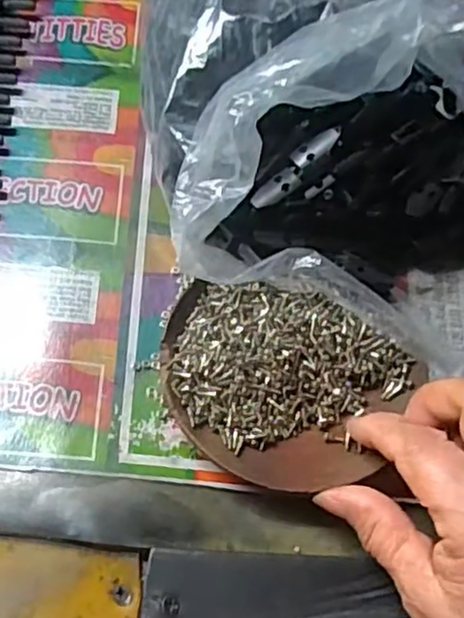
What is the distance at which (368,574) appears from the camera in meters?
0.259

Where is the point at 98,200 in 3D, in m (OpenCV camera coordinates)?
(-0.071, -0.053, 0.335)

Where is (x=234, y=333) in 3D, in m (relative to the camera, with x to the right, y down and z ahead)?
(-0.001, 0.013, 0.285)

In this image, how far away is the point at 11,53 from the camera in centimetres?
36.5

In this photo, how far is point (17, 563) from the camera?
0.242m

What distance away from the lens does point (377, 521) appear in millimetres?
245

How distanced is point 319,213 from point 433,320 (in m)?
0.078

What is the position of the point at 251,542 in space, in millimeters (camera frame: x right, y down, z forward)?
(8, 103, 266)

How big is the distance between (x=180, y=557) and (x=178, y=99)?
20.4 centimetres

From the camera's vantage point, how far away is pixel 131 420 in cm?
28.2

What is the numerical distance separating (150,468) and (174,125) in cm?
15.6

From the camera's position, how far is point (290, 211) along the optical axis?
31.1 cm

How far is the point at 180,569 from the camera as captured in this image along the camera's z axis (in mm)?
245

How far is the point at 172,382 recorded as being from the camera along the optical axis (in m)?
0.277

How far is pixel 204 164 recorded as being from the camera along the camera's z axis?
0.926 ft
